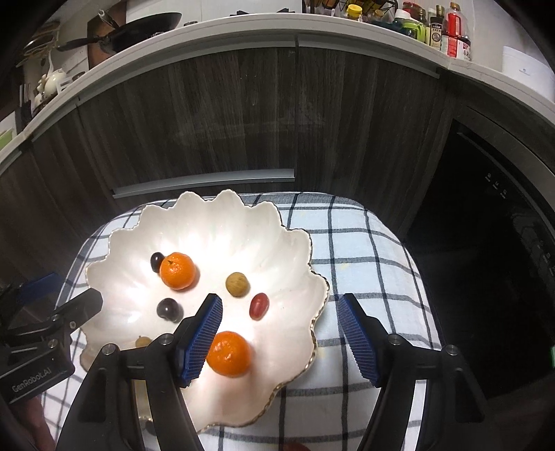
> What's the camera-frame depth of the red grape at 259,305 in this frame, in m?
0.220 metres.
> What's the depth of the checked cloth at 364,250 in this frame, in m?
0.285 metres.
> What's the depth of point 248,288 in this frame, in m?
0.250 metres.
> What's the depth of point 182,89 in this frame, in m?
0.348 metres.
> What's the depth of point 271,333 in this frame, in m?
0.208 metres.
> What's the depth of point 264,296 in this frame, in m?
0.227 metres.
